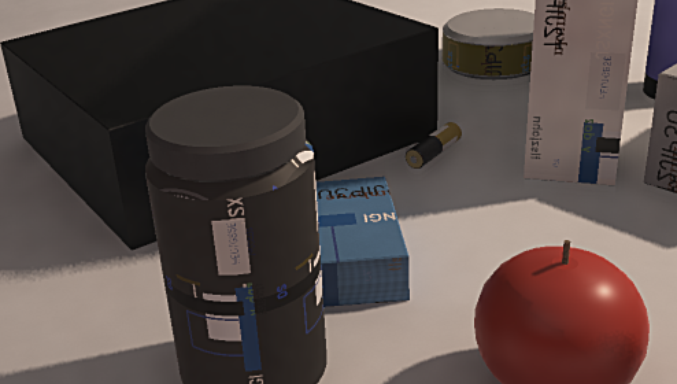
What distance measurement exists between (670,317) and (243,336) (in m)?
0.213

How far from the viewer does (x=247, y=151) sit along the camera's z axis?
1.030 feet

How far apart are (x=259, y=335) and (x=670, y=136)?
0.296 meters

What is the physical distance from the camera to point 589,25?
50.0 centimetres

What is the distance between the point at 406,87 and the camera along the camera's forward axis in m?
0.583

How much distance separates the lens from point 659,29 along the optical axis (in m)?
0.633

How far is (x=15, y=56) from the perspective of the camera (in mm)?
586

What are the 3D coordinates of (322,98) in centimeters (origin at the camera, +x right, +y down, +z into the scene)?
(-1.0, -5.9, 54.3)

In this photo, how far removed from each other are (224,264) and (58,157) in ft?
0.952

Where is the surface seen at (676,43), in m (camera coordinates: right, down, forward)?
(0.234, -0.104, 0.626)

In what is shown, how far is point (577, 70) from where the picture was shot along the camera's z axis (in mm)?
514

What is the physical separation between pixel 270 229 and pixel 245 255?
14 mm

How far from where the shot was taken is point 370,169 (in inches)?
22.76

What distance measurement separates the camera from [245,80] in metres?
0.515

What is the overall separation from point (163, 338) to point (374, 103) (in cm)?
22.6

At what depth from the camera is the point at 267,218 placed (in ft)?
1.074

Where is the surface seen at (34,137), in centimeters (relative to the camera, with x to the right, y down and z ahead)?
(-22.6, -4.0, 61.6)
